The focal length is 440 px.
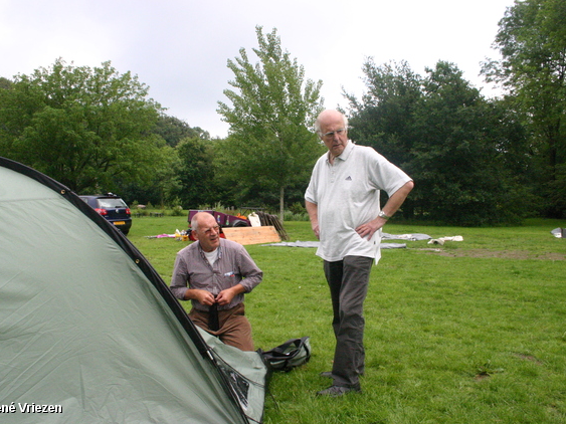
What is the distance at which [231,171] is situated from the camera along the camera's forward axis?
20.9 meters

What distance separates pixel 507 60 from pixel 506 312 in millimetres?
30075

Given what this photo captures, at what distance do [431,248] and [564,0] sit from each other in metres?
16.8

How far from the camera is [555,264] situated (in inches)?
347

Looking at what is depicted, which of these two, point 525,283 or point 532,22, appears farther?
point 532,22

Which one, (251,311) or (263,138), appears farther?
(263,138)

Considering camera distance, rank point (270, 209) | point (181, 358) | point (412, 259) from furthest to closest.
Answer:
1. point (270, 209)
2. point (412, 259)
3. point (181, 358)

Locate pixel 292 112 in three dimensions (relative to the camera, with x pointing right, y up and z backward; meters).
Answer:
(0.41, 4.47, -19.78)

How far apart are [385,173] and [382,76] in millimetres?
25150

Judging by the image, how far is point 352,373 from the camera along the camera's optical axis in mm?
3071

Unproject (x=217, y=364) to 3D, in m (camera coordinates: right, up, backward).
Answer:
(-0.38, -0.88, -2.56)

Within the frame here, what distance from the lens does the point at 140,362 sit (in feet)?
7.91

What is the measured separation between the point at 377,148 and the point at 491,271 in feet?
58.6

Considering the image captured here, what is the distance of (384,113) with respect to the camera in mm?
26287

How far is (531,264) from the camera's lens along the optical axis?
29.1 ft

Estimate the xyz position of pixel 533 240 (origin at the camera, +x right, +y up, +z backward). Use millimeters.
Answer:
(7981, -912, -14037)

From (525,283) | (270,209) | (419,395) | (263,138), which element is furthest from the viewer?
(270,209)

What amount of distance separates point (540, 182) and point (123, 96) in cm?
2635

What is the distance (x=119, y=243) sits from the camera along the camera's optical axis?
263 cm

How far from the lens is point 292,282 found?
7170mm

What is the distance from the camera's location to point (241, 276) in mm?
3569

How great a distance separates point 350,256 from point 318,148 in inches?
705

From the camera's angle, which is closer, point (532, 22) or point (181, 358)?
point (181, 358)
